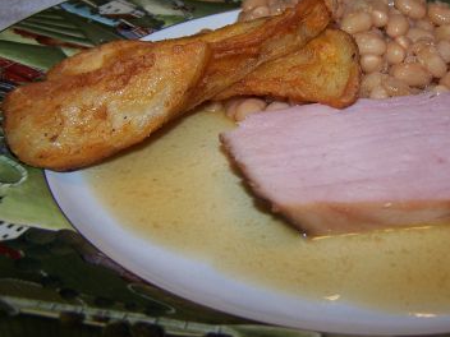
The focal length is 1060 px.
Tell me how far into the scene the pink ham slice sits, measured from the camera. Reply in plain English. Around 34.3 centimetres.
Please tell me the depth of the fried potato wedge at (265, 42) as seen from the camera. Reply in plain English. The depth is 36.2 centimetres.
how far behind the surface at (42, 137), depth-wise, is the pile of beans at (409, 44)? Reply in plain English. The pile of beans at (409, 44) sits 6.4 centimetres further back.
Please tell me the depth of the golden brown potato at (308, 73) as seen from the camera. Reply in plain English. Estimated at 36.6 centimetres.
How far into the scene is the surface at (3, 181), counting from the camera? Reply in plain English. Around 32.7 centimetres.
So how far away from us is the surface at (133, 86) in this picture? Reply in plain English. About 33.8 centimetres.
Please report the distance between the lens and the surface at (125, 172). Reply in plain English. Roughly 35.6 centimetres.
